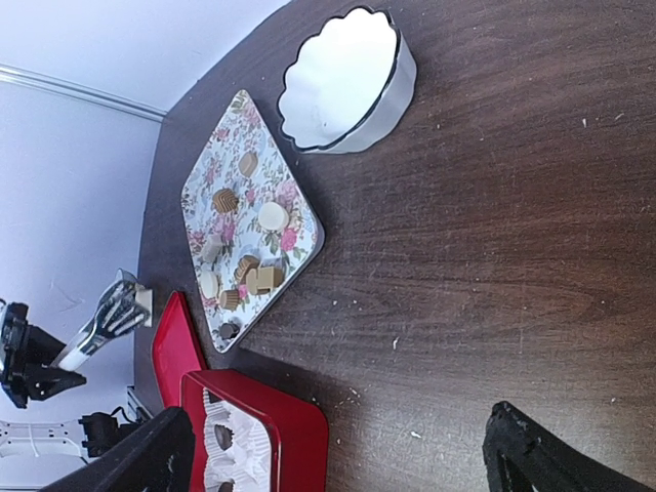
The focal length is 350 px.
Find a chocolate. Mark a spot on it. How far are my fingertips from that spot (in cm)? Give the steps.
Where the fingertips would meet: at (338, 430), depth ≈ 9.2 cm
Chocolate: at (272, 216), depth ≈ 33.8 cm
Forward = object depth - fingertip depth = 33.8 - 9.2 = 24.6 cm
Right of the fingertips ≈ -6.1 cm
Down from the fingertips ≈ -8.1 cm
Straight-line distance = sqrt(forward^2 + right^2 + down^2) = sqrt(24.6^2 + (-6.1)^2 + (-8.1)^2) = 26.6 cm
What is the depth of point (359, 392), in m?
0.256
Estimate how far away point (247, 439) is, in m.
0.303
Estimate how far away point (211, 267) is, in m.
0.444
